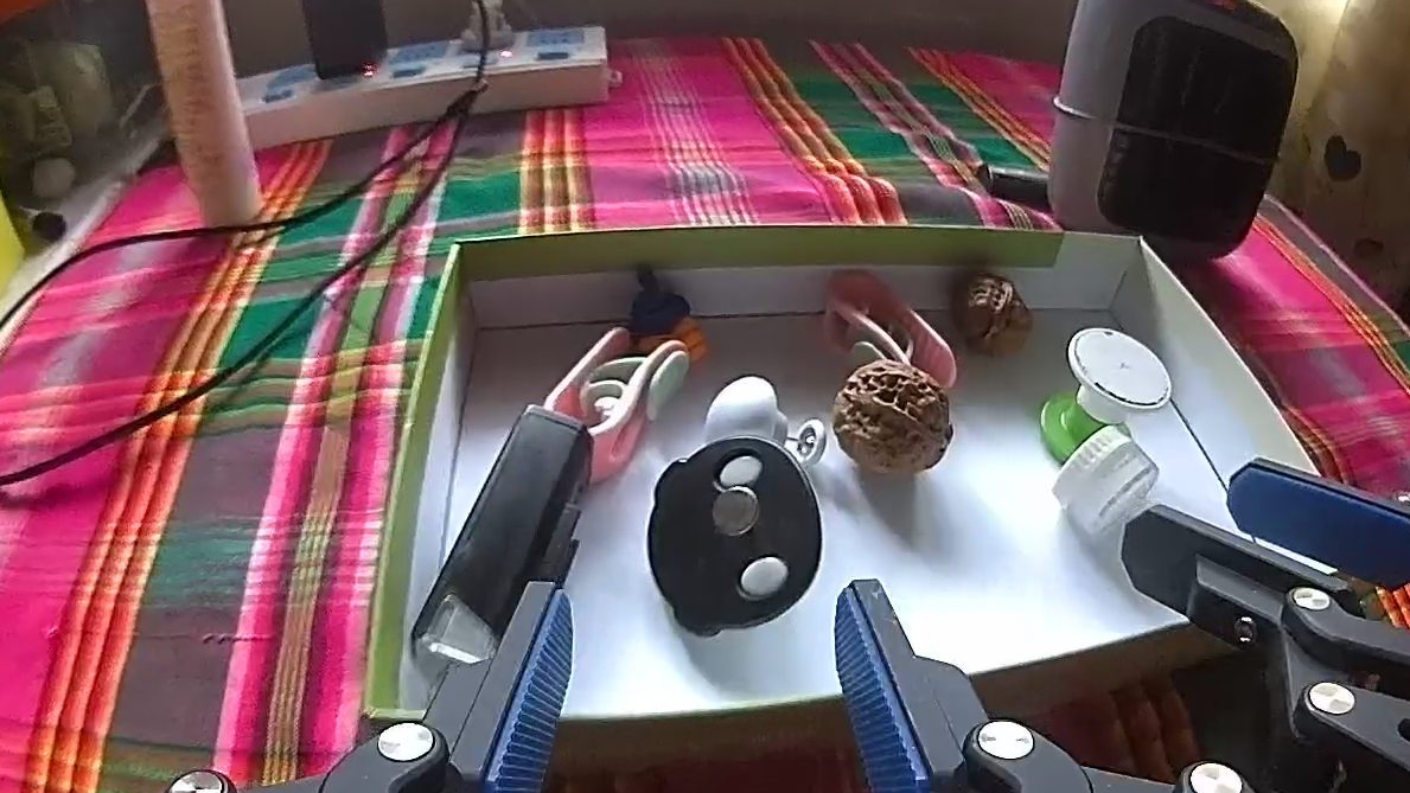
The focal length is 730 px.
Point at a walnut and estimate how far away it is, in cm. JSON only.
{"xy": [889, 408], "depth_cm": 17.8}
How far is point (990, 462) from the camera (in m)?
0.199
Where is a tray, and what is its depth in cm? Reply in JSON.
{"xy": [1001, 590], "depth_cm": 17.0}
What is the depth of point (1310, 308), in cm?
28.1
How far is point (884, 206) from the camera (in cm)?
29.5
